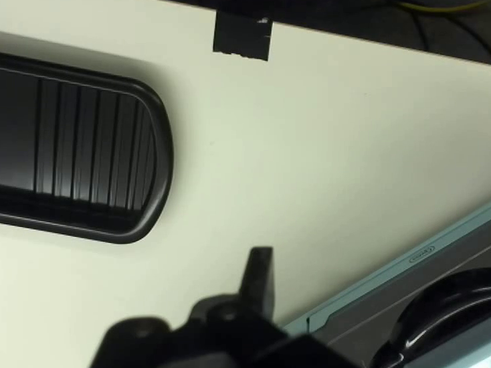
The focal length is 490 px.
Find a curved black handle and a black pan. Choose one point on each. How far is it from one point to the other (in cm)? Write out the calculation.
Curved black handle: pixel (447, 293), depth ≈ 30.8 cm
Black pan: pixel (39, 139), depth ≈ 45.5 cm
Offset in the image plane ≈ 35.6 cm
Depth offset = 45.5 - 30.8 = 14.7 cm
Distance = sqrt(offset in the image plane^2 + depth offset^2) = sqrt(35.6^2 + 14.7^2) = 38.5 cm
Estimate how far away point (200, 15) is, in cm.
43.5
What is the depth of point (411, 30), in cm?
117.8
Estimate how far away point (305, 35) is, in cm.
44.0
